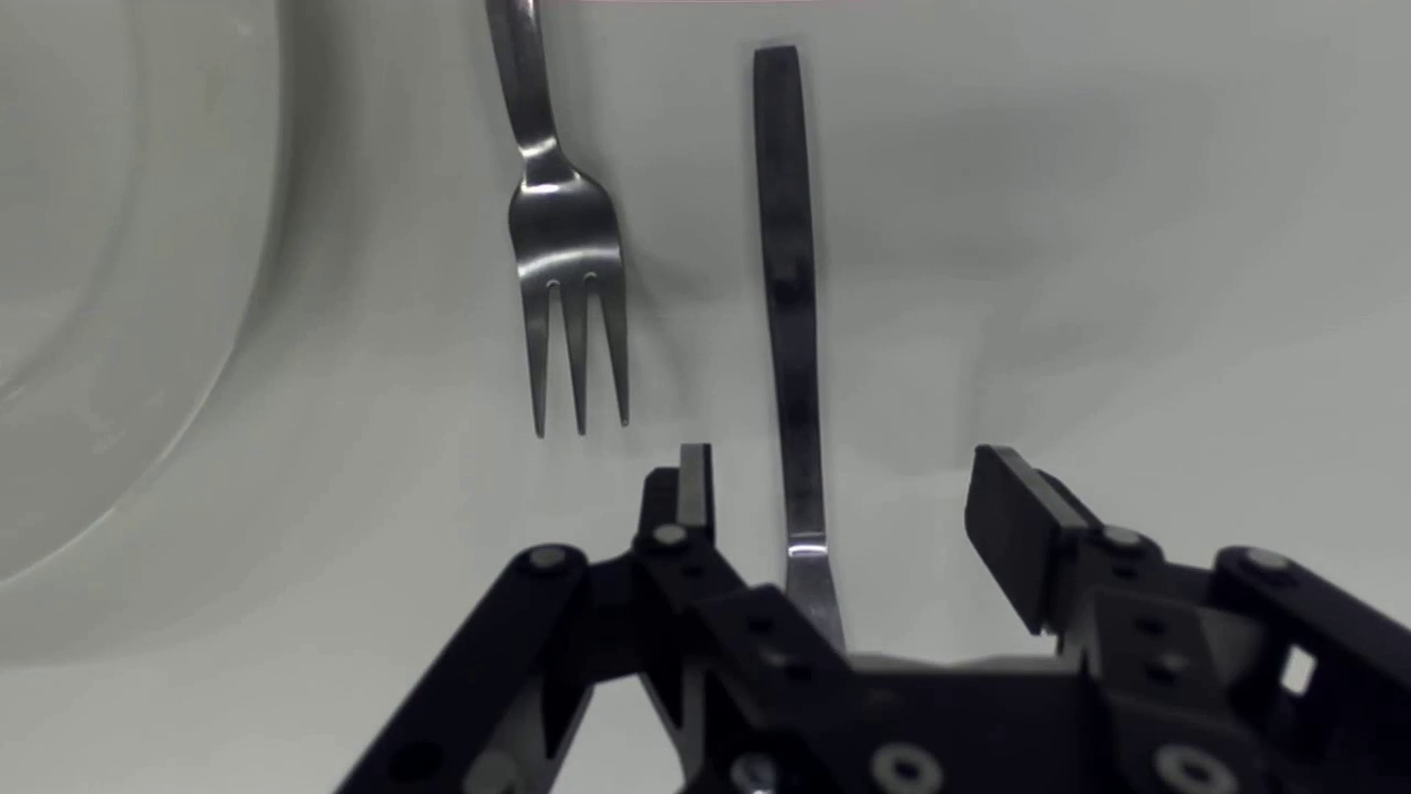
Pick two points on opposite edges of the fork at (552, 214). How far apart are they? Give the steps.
True size ≈ 2.4 cm
Endpoints: (509, 220), (614, 207)
Size in pixels = √((614 − 509)² + (220 − 207)²) = 106 px
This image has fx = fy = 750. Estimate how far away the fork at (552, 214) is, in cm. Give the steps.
Distance = focal length × true size / size in pixels = 750 × 2.4 / 106 = 17.0 cm
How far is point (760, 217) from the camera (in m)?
0.17
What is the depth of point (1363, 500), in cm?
17.5
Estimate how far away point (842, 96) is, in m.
0.17
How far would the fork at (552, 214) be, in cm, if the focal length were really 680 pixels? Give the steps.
Distance = focal length × true size / size in pixels = 680 × 2.4 / 106 = 15.4 cm
